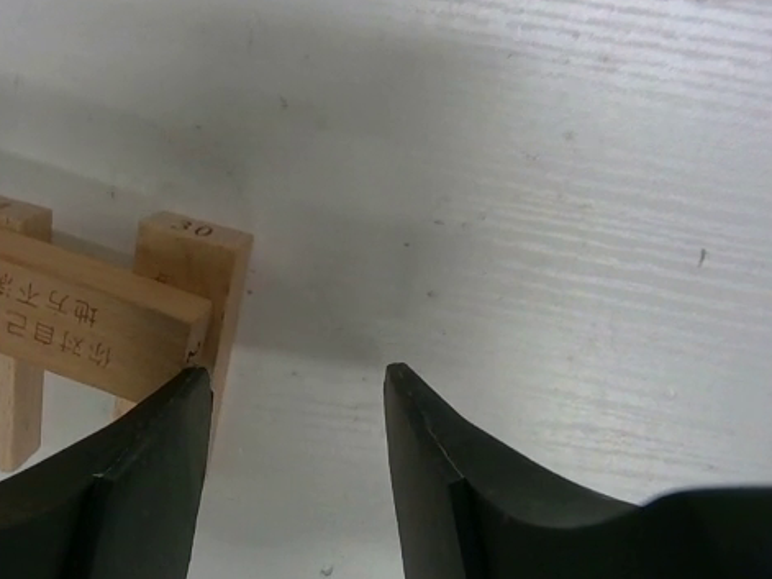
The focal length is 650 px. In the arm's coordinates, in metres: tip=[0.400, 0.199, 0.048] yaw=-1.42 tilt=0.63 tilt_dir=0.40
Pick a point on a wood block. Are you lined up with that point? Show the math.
Wood block: at (30, 299)
Where the gripper would land if lowered straight down: (311, 352)
Error right in the picture ≈ -0.057 m
Error up in the picture ≈ 0.021 m
Picture right, in the arm's axes = (cos(yaw), sin(yaw)) = (cos(-1.42), sin(-1.42)) = (0.150, -0.989)
Picture up, in the arm's axes = (-sin(yaw), cos(yaw)) = (0.989, 0.150)
Move = error right * picture right + error up * picture up = -0.057 * (0.150, -0.989) + 0.021 * (0.989, 0.150) = (0.012, 0.060) m
New position = tip + move = (0.400, 0.199) + (0.012, 0.060) = (0.412, 0.259) m
Length of the move = sqrt(0.012^2 + 0.060^2) = 0.061 m
Lined up (within 0.02 m)? 0.061 >= 0.02, so no
